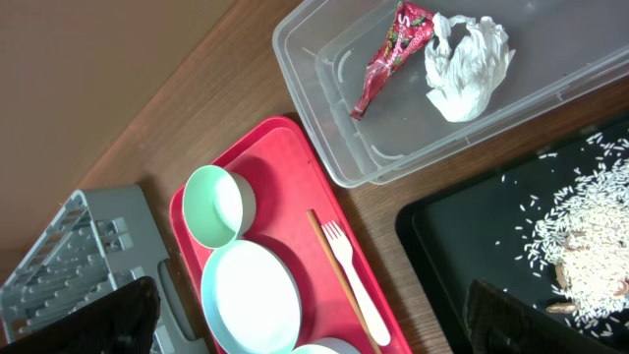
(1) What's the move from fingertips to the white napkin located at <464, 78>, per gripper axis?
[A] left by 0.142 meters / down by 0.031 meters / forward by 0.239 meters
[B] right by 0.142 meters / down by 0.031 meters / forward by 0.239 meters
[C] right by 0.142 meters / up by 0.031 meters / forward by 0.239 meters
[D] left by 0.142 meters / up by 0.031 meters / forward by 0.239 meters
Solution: C
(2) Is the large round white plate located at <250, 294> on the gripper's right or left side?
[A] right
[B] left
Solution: B
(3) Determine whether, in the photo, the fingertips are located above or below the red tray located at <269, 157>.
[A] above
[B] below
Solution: B
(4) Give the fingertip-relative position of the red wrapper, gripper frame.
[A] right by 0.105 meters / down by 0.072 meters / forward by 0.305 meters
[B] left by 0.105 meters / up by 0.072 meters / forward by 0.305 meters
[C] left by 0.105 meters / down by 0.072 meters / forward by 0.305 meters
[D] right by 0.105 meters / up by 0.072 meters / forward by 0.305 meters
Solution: D
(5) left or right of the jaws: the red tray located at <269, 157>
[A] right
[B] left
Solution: B
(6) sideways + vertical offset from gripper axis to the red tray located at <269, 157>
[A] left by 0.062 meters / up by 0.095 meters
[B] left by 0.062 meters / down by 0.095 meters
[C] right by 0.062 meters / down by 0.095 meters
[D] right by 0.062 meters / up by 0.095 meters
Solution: B
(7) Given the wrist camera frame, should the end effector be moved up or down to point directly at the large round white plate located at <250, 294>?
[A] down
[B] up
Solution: A
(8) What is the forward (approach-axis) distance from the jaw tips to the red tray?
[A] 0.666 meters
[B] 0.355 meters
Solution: B
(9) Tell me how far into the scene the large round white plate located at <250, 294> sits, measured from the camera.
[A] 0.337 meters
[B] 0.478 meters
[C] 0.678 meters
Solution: B
